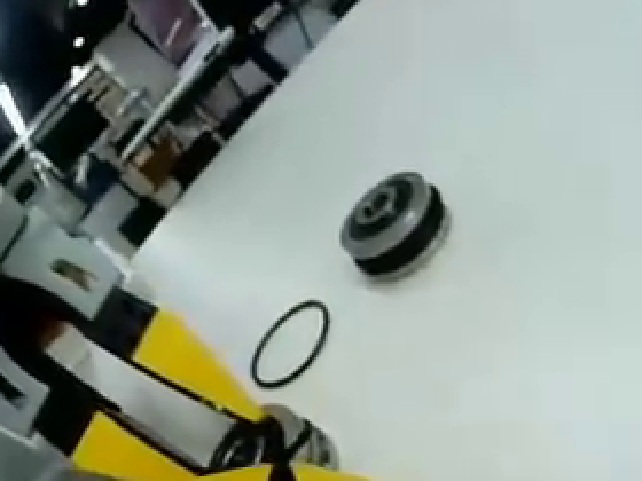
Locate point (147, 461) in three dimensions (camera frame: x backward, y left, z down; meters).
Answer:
(-0.128, 0.050, 0.067)

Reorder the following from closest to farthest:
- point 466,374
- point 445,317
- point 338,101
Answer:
point 466,374 < point 445,317 < point 338,101

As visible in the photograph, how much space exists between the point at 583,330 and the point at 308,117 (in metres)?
0.374

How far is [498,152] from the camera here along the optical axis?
0.189m

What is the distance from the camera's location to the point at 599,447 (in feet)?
0.280

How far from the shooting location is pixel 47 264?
6.48 inches

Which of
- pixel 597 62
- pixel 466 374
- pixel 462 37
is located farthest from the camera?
pixel 462 37

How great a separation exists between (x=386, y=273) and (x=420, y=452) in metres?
0.075

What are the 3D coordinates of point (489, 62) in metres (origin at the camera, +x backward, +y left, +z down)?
(-0.252, -0.098, -0.100)

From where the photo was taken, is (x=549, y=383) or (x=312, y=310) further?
(x=312, y=310)

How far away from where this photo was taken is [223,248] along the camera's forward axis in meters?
0.349

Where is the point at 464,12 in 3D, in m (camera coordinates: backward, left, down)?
(-0.345, -0.118, -0.180)

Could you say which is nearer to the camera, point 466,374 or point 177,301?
point 466,374

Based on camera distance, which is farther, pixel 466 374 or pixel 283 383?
pixel 283 383

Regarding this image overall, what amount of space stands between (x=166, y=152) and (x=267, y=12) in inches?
63.36

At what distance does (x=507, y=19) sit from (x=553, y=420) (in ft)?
0.874

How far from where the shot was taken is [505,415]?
0.358 feet

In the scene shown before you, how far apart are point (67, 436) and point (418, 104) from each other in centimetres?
25.4

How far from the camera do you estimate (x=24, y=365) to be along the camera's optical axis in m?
0.150

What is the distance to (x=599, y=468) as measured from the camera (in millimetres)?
82

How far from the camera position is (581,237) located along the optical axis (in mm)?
129

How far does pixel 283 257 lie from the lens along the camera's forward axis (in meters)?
0.266

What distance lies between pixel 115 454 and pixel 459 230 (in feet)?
0.460
